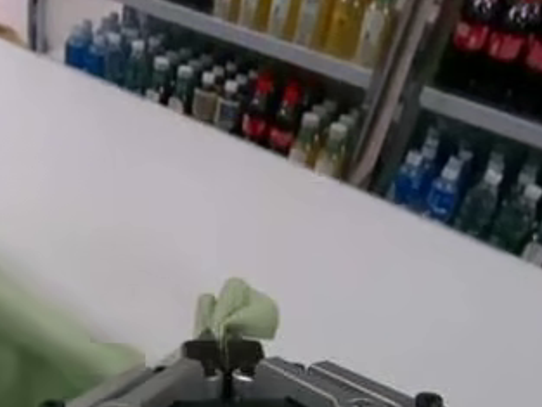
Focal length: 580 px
Operator: Report the point-to-point distance between pixel [416, 77] and pixel [161, 174]. I need it in m. Leave out the unit.
Robot: 0.8
Operator: Tell me how far it is between pixel [509, 336] and pixel [444, 198]. I need it in m. Leave out the unit.
Robot: 0.9
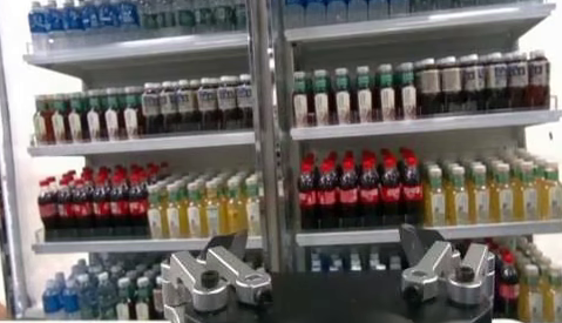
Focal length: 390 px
Operator: Report the point-to-point distance between pixel [151, 49] and pixel [510, 2]. I need it in m. Leave out the unit.
Robot: 1.2
Operator: Tell me how far it is between pixel [188, 45] and pixel [414, 189]. I need it in m. Leave out the unit.
Robot: 0.9
